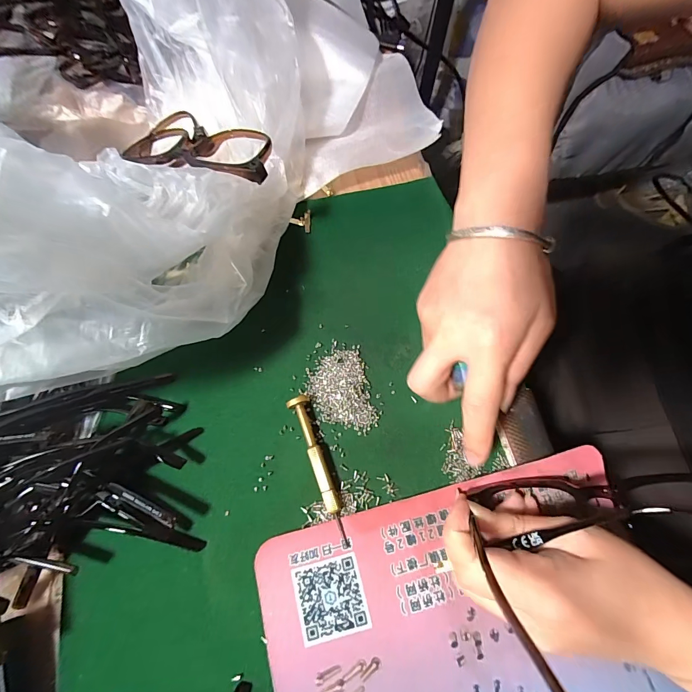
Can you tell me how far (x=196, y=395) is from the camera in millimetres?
251

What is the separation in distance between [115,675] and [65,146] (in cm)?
41.7

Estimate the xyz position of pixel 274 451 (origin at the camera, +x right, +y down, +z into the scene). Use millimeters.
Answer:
(-48, 71, 238)

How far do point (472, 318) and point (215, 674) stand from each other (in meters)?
0.243

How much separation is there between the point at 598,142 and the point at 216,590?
124.8 centimetres

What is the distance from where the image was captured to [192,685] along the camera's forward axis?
0.196m

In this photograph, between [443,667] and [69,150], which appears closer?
[443,667]

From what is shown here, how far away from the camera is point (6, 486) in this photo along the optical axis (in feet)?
0.651

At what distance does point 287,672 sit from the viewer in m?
0.197

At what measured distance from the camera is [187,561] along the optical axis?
0.216m

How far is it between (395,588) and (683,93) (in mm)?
1320

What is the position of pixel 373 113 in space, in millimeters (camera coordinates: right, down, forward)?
(25, -213, 324)

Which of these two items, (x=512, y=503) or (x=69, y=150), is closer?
(x=512, y=503)

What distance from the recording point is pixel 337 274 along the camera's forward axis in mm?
286

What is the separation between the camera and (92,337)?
0.524 ft

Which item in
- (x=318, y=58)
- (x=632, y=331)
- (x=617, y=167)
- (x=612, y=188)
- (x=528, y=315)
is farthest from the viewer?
(x=612, y=188)

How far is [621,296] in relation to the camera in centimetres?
36.1

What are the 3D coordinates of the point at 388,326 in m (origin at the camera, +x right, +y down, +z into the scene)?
(0.033, -0.015, 0.270)

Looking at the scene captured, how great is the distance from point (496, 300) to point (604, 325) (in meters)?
0.252

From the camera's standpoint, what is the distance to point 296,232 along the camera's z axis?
0.976 ft

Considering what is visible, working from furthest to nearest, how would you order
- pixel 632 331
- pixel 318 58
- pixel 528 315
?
1. pixel 632 331
2. pixel 318 58
3. pixel 528 315

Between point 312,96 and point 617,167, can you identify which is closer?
point 312,96

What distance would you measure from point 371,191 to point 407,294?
106 mm
